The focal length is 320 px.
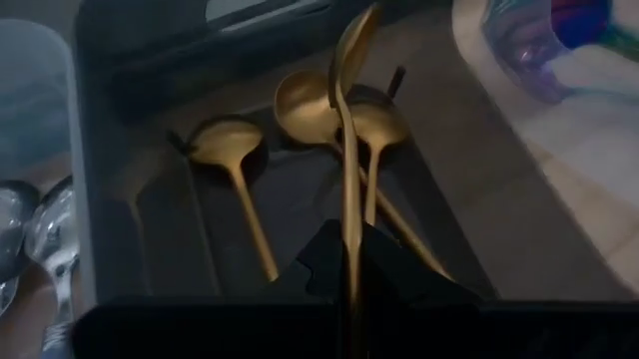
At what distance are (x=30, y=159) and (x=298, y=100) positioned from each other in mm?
137

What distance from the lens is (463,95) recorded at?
0.648 ft

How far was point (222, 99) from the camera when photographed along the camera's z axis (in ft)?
0.60

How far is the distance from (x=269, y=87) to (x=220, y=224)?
84 millimetres

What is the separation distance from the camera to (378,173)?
17.2cm

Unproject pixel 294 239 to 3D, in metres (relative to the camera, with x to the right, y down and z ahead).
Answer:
(-0.013, 0.028, 0.154)

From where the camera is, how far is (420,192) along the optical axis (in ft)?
0.56

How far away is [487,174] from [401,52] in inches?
3.65

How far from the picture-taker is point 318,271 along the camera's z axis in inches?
2.71

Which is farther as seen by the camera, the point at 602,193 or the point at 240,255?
the point at 602,193

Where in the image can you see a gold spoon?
(343, 151)

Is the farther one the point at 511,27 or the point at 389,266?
the point at 511,27

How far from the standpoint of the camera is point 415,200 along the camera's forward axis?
0.550ft

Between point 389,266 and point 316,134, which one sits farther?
point 316,134

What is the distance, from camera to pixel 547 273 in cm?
15.7

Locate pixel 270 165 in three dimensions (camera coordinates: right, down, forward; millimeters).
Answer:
(-27, -9, 169)

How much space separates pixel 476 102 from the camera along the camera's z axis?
0.20 metres

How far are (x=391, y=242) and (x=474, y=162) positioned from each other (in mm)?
118
